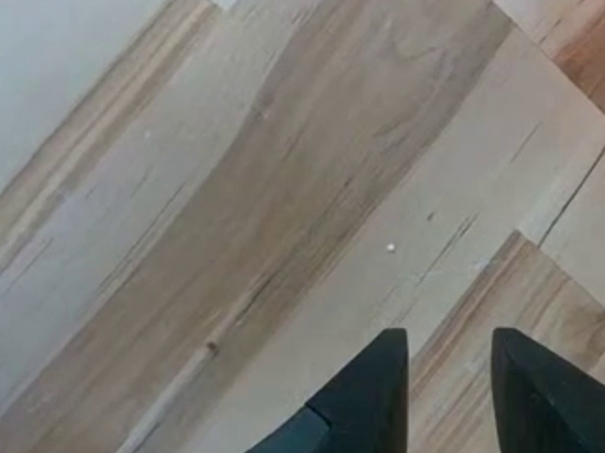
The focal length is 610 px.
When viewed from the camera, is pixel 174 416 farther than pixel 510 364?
Yes

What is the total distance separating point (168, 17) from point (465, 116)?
0.074m

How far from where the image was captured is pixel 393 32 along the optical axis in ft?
0.489

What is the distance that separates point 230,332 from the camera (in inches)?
5.88

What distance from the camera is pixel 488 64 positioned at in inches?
5.94

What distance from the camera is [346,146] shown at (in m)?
0.150

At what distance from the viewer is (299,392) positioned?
0.495ft

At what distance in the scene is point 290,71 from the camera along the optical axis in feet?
0.486

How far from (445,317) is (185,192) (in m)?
0.071

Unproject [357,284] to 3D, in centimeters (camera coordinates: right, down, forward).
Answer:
(1.4, 1.4, 15.1)

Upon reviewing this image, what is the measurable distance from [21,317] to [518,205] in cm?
12.2

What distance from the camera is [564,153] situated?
0.502 ft

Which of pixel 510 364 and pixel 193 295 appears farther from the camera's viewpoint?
pixel 193 295

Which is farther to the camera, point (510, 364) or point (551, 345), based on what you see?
point (551, 345)

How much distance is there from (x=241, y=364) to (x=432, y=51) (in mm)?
91

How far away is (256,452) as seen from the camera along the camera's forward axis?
0.213ft

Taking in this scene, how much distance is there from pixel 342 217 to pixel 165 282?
0.146 feet

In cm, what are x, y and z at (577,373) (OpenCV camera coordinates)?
(3.9, 2.1, 8.0)

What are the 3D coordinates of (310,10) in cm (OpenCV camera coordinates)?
(0.3, -5.2, 14.8)

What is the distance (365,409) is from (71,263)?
9.6 centimetres

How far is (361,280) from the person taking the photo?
15.1 cm
